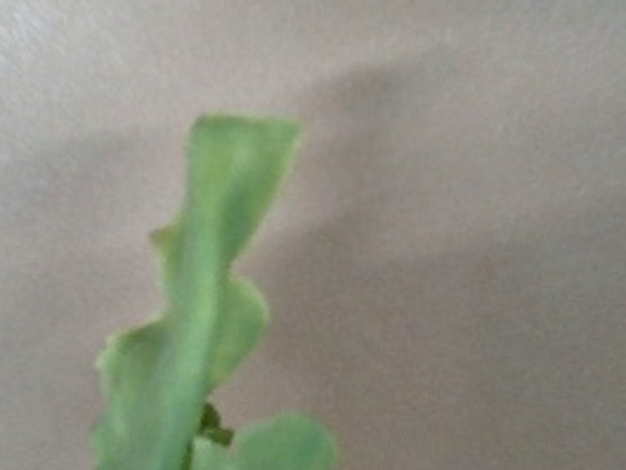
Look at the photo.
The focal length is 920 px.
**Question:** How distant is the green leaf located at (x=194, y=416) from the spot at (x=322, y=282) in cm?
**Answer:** 6.5 centimetres

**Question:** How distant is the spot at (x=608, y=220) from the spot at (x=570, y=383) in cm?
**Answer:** 3.5 centimetres

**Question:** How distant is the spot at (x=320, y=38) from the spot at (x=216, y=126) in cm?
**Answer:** 3.9 centimetres

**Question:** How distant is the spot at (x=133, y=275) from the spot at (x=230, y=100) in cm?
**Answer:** 4.1 centimetres

